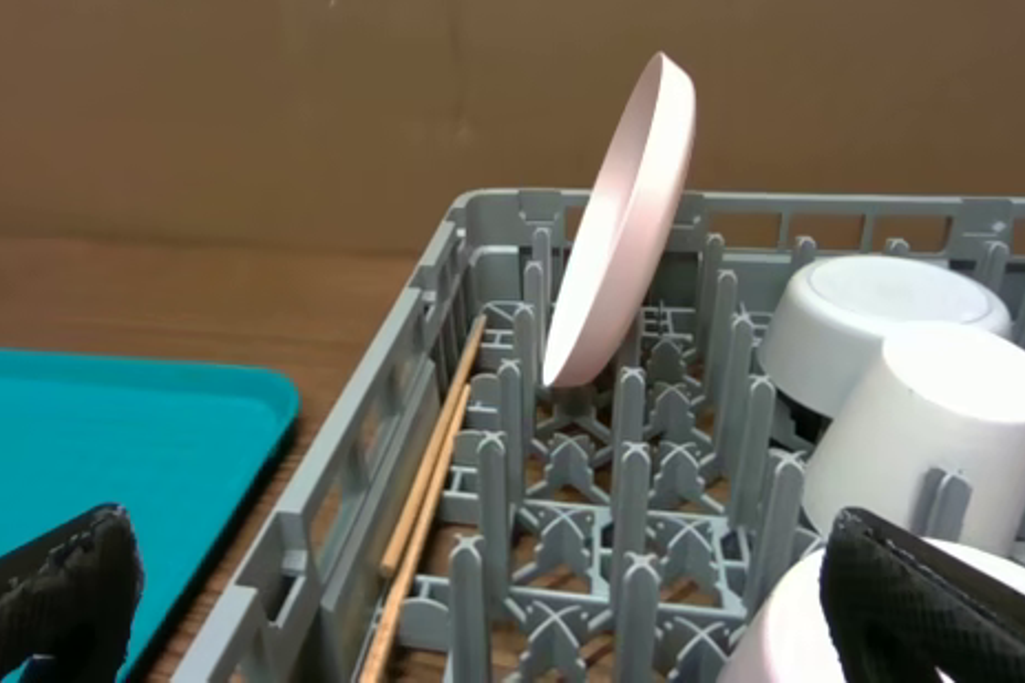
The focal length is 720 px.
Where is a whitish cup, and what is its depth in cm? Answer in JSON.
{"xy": [937, 429], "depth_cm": 24.4}
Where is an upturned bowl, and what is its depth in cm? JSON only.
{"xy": [871, 319], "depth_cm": 32.6}
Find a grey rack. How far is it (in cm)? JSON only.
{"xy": [354, 507], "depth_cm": 27.8}
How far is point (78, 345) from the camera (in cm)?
53.3
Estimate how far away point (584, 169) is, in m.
0.597
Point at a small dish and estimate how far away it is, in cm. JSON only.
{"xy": [791, 624], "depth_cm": 18.5}
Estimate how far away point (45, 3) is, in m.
0.641
